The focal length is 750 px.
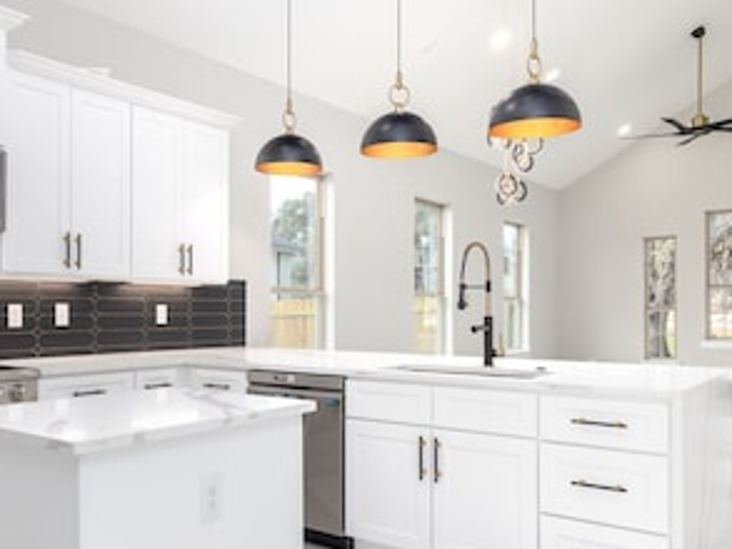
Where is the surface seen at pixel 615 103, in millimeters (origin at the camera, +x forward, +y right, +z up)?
(8787, 2655, 1851)

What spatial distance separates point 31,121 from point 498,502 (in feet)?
9.02

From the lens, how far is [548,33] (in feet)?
21.6

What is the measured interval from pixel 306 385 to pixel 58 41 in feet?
7.88

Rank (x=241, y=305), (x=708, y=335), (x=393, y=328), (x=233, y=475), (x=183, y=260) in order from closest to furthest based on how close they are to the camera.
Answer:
1. (x=233, y=475)
2. (x=183, y=260)
3. (x=241, y=305)
4. (x=393, y=328)
5. (x=708, y=335)

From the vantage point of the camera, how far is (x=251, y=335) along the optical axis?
17.6ft

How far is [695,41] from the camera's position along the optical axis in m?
8.23

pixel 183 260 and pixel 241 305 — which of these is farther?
pixel 241 305

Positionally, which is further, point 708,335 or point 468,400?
point 708,335

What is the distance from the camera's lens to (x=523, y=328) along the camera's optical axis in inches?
399

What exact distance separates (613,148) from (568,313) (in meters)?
2.28

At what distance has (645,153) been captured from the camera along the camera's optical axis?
10230 millimetres

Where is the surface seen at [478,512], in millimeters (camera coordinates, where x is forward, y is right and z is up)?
(3025, 429, -956)

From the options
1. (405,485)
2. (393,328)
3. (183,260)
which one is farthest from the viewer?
(393,328)

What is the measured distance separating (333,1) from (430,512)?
339cm

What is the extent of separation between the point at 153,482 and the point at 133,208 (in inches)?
104

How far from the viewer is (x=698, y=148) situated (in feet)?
32.7

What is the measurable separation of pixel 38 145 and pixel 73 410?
2.08 m

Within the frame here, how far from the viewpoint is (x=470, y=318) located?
28.3 feet

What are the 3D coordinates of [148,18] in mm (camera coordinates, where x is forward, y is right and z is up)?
(4522, -1355, 1570)

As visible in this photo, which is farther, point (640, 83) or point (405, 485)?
point (640, 83)

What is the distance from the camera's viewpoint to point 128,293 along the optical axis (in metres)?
4.37

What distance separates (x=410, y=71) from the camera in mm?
6218
